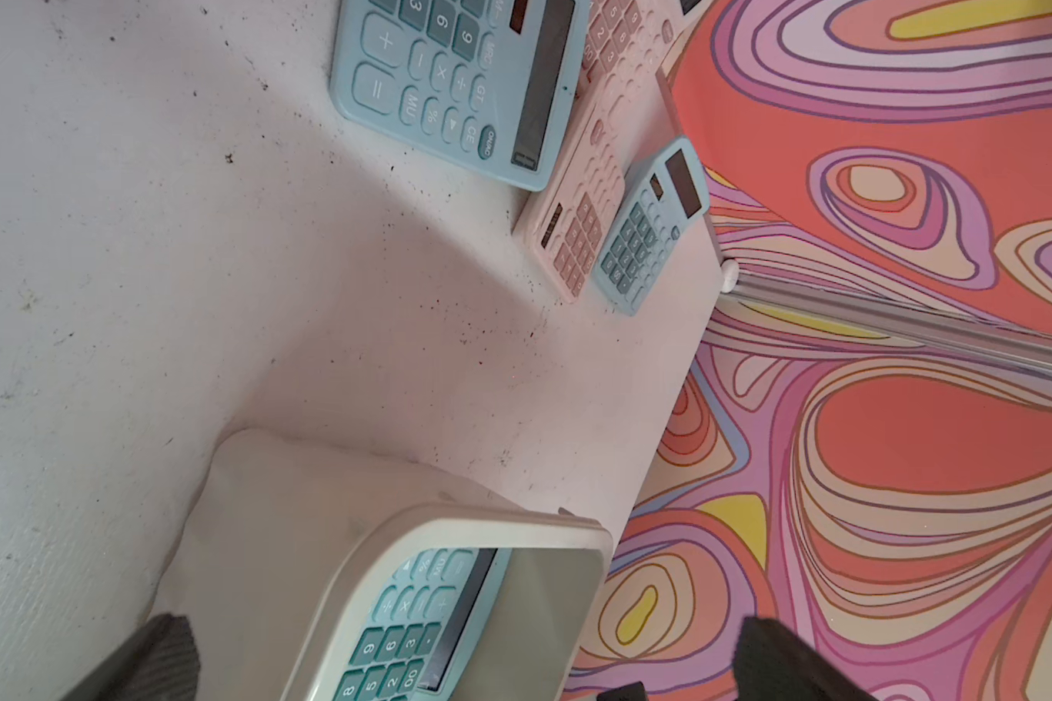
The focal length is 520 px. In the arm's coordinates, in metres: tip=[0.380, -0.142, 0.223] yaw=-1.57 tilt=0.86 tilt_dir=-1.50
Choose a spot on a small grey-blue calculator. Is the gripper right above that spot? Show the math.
Small grey-blue calculator: pixel (462, 22)
Spot straight below the gripper: (123, 348)
Error right in the image: about 0.184 m
Error up in the image: about 0.126 m
Image right, in the arm's axes = (cos(yaw), sin(yaw)) = (cos(-1.57), sin(-1.57)) = (0.001, -1.000)
Image up, in the arm's axes = (-sin(yaw), cos(yaw)) = (1.000, 0.001)
Move = error right * image right + error up * image up = 0.184 * (0.001, -1.000) + 0.126 * (1.000, 0.001) = (0.126, -0.184) m
Target = tip + move = (0.380, -0.142) + (0.126, -0.184) = (0.506, -0.326) m
Distance to move = sqrt(0.126^2 + (-0.184)^2) = 0.223 m
Lined up (within 0.02 m)? 0.223 >= 0.02, so no
